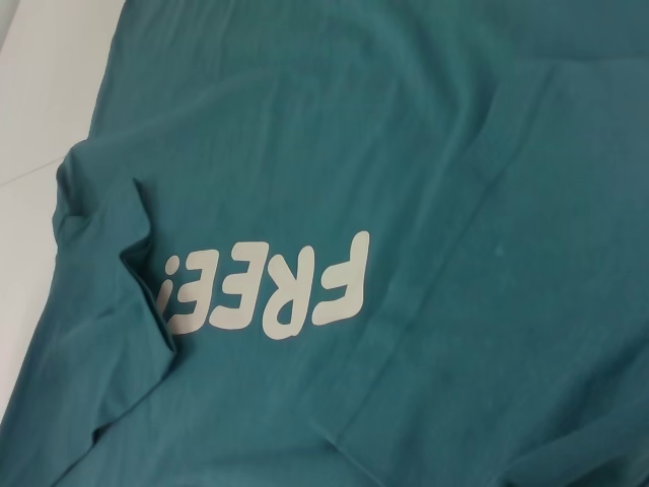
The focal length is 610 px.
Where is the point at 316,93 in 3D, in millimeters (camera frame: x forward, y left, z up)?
(378, 8, 94)

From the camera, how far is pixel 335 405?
27.5cm

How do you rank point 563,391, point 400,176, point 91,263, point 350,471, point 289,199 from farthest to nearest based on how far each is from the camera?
1. point 91,263
2. point 289,199
3. point 400,176
4. point 350,471
5. point 563,391

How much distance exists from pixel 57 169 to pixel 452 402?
1.424 feet

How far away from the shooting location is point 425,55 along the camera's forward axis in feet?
1.077

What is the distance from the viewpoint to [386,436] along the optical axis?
25.1 cm

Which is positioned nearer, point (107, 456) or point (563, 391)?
point (563, 391)

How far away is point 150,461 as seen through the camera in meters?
0.342

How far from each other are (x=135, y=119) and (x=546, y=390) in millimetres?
416

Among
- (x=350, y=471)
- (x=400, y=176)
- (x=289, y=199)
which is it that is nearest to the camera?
(x=350, y=471)

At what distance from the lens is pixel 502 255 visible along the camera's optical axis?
25.2 centimetres

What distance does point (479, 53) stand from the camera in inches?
11.95

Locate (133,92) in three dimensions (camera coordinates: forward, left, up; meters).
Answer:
(0.542, 0.172, 0.134)

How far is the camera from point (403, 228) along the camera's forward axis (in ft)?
0.958

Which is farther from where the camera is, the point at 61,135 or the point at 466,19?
the point at 61,135

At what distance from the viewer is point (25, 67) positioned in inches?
30.76

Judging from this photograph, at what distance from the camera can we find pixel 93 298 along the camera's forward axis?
44.1cm

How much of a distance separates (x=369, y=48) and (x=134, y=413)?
25.6 centimetres

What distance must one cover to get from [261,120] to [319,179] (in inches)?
3.29

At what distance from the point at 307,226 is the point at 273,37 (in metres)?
0.170

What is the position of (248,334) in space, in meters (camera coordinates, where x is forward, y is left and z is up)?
(0.333, 0.044, -0.048)

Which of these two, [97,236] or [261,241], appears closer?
[261,241]

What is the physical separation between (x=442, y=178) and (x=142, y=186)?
0.264m
